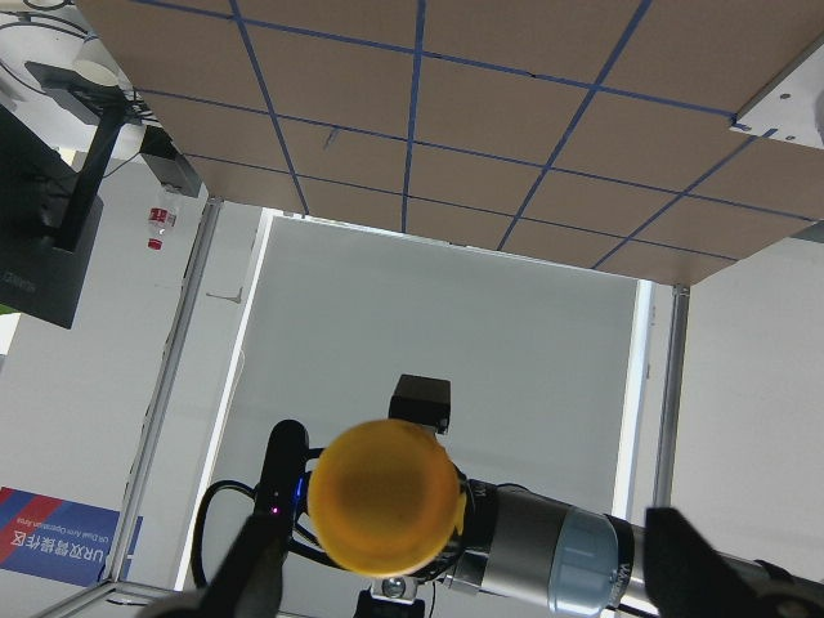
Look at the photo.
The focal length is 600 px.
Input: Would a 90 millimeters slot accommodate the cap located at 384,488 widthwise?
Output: yes
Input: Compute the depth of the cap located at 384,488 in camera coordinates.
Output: The cap located at 384,488 sits about 6.2 inches away.
